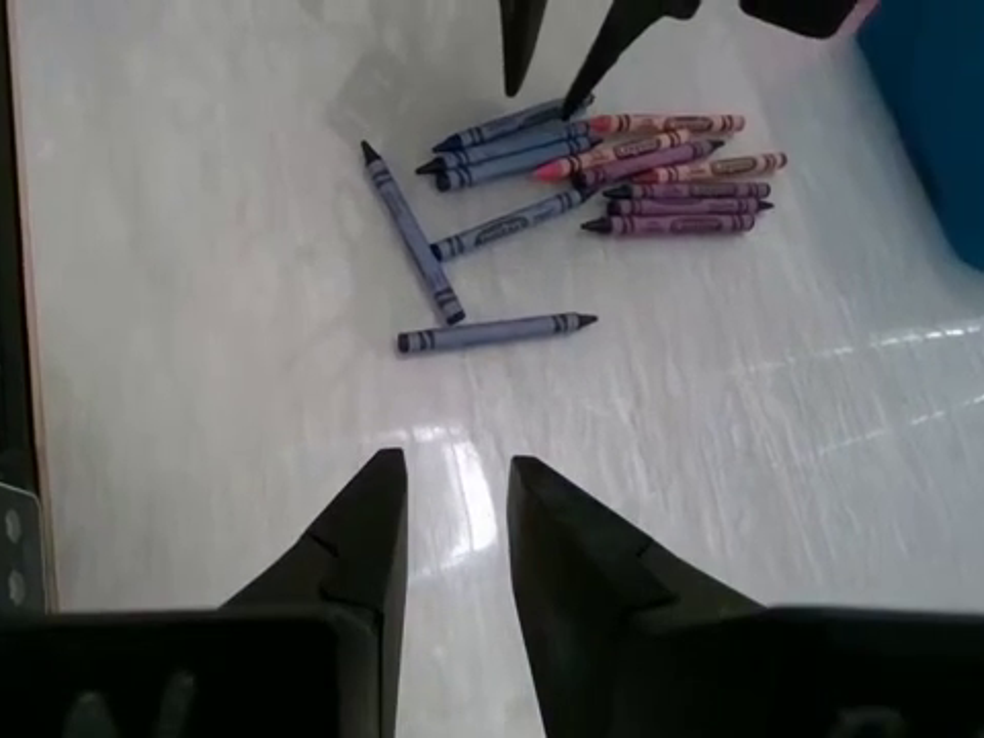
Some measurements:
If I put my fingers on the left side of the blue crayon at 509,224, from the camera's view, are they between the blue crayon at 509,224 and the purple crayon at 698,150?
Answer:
no
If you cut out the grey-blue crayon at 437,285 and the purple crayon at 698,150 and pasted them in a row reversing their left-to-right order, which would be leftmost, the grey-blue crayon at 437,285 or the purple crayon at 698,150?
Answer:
the purple crayon
